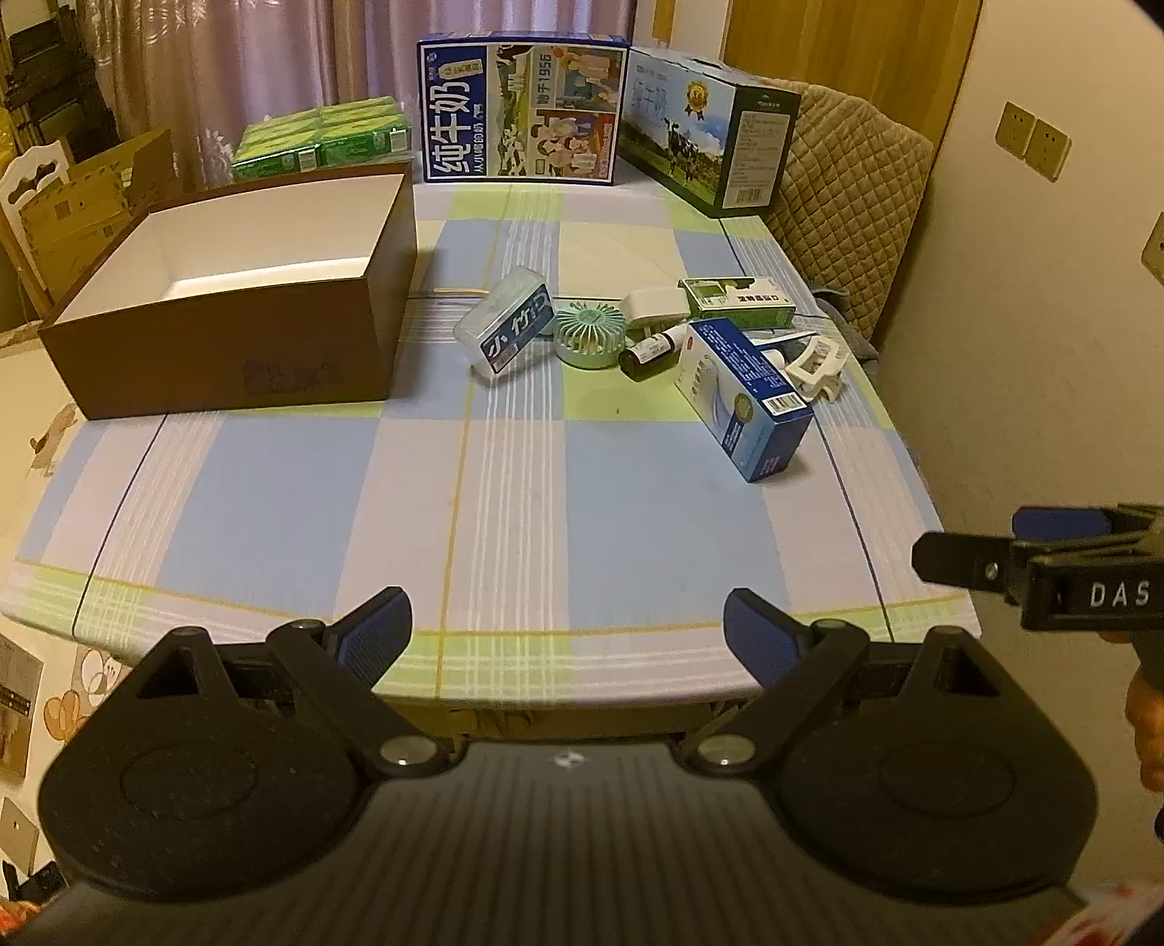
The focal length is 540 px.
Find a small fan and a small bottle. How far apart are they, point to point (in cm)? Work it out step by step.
Small fan: at (588, 330), depth ~ 45.2 cm
Small bottle: at (644, 359), depth ~ 44.9 cm
Difference across the image ~ 5.4 cm
Depth difference = 45.2 - 44.9 = 0.3 cm
Total distance = sqrt(difference across the image**2 + depth difference**2) = sqrt(5.4**2 + 0.3**2) = 5.4 cm
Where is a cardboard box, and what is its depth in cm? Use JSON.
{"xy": [260, 293], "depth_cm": 32.9}
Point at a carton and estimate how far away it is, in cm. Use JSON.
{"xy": [737, 392], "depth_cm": 37.8}
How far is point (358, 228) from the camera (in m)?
0.536
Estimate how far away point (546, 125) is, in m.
0.650
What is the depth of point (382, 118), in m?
0.654
